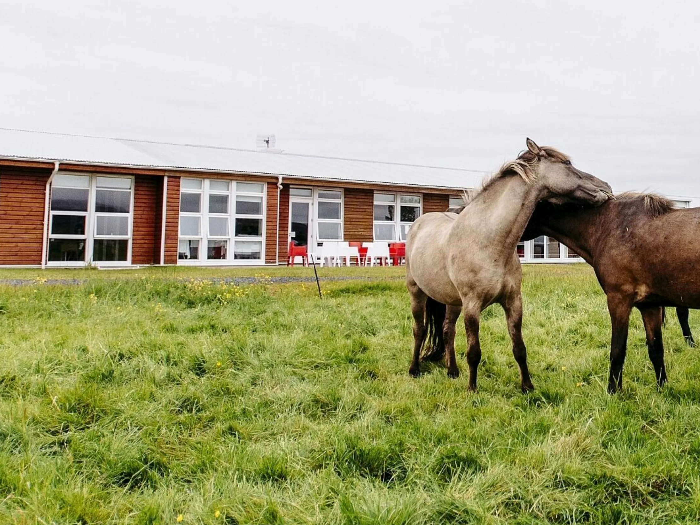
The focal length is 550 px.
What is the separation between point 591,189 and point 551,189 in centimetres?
34

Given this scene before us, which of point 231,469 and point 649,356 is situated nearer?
point 231,469

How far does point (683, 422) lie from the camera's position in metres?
3.56

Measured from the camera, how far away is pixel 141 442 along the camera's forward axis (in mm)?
3473

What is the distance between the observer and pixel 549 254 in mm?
31449

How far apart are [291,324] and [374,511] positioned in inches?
195

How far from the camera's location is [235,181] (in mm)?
21020

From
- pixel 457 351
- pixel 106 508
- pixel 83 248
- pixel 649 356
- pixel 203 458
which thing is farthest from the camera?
pixel 83 248

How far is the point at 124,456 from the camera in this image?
3215 mm

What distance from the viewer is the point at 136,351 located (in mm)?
5515

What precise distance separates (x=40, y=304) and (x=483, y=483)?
7367 millimetres

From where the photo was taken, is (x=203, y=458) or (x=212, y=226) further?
(x=212, y=226)

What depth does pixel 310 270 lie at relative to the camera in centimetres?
1729

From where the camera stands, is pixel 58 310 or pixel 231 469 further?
pixel 58 310

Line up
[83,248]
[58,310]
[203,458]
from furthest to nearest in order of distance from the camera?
[83,248] > [58,310] > [203,458]

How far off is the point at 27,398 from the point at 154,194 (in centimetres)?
1697

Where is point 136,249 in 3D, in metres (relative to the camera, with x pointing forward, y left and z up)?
(19.75, 7.43, 0.42)

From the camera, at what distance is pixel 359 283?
1148 centimetres

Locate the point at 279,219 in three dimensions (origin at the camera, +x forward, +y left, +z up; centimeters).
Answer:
(2203, 271, 167)

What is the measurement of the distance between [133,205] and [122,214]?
1.57ft

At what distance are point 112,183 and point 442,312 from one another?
650 inches

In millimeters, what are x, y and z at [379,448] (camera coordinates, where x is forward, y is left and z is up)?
(3232, -183, -1121)

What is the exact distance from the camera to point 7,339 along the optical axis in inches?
236
